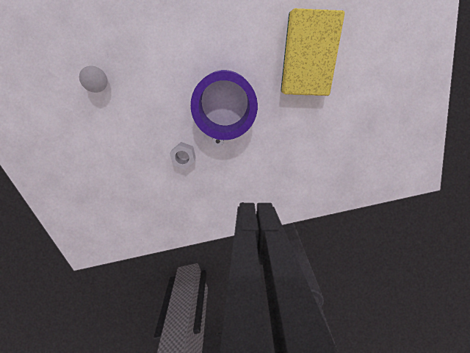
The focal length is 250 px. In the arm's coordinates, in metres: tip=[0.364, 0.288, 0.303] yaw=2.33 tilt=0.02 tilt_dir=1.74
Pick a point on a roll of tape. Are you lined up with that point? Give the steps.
Roll of tape: pixel (217, 128)
Where the gripper would land: (235, 102)
Offset right in the picture ≈ -0.030 m
Offset up in the picture ≈ -0.036 m
Picture right, in the arm's axes = (cos(yaw), sin(yaw)) = (cos(2.33), sin(2.33)) = (-0.688, 0.725)
Picture up, in the arm's axes = (-sin(yaw), cos(yaw)) = (-0.725, -0.688)
Move = offset right * picture right + offset up * picture up = -0.030 * (-0.688, 0.725) + (-0.036) * (-0.725, -0.688) = (0.047, 0.003) m
Target = tip + move = (0.364, 0.288) + (0.047, 0.003) = (0.411, 0.291) m
Length of the move = sqrt(0.047^2 + 0.003^2) = 0.047 m
Lined up (within 0.02 m)? 0.047 >= 0.02, so no
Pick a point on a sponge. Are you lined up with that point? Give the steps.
Sponge: pixel (311, 51)
Where the gripper would land: (235, 102)
Offset right in the picture ≈ 0.108 m
Offset up in the picture ≈ 0.078 m
Picture right, in the arm's axes = (cos(yaw), sin(yaw)) = (cos(2.33), sin(2.33)) = (-0.688, 0.725)
Picture up, in the arm's axes = (-sin(yaw), cos(yaw)) = (-0.725, -0.688)
Move = offset right * picture right + offset up * picture up = 0.108 * (-0.688, 0.725) + 0.078 * (-0.725, -0.688) = (-0.131, 0.025) m
Target = tip + move = (0.364, 0.288) + (-0.131, 0.025) = (0.233, 0.313) m
Length of the move = sqrt((-0.131)^2 + 0.025^2) = 0.133 m
Lined up (within 0.02 m)? 0.133 >= 0.02, so no
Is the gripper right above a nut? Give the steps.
Nut: pixel (180, 161)
Where the gripper would land: (235, 102)
Offset right in the picture ≈ -0.097 m
Offset up in the picture ≈ -0.101 m
Picture right, in the arm's axes = (cos(yaw), sin(yaw)) = (cos(2.33), sin(2.33)) = (-0.688, 0.725)
Picture up, in the arm's axes = (-sin(yaw), cos(yaw)) = (-0.725, -0.688)
Move = offset right * picture right + offset up * picture up = -0.097 * (-0.688, 0.725) + (-0.101) * (-0.725, -0.688) = (0.140, -0.001) m
Target = tip + move = (0.364, 0.288) + (0.140, -0.001) = (0.504, 0.287) m
Length of the move = sqrt(0.140^2 + (-0.001)^2) = 0.140 m
Lined up (within 0.02 m)? 0.140 >= 0.02, so no
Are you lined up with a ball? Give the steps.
Ball: pixel (93, 79)
Where the gripper would land: (235, 102)
Offset right in the picture ≈ -0.208 m
Offset up in the picture ≈ 0.037 m
Picture right, in the arm's axes = (cos(yaw), sin(yaw)) = (cos(2.33), sin(2.33)) = (-0.688, 0.725)
Picture up, in the arm's axes = (-sin(yaw), cos(yaw)) = (-0.725, -0.688)
Move = offset right * picture right + offset up * picture up = -0.208 * (-0.688, 0.725) + 0.037 * (-0.725, -0.688) = (0.116, -0.176) m
Target = tip + move = (0.364, 0.288) + (0.116, -0.176) = (0.480, 0.112) m
Length of the move = sqrt(0.116^2 + (-0.176)^2) = 0.211 m
Lined up (within 0.02 m)? 0.211 >= 0.02, so no
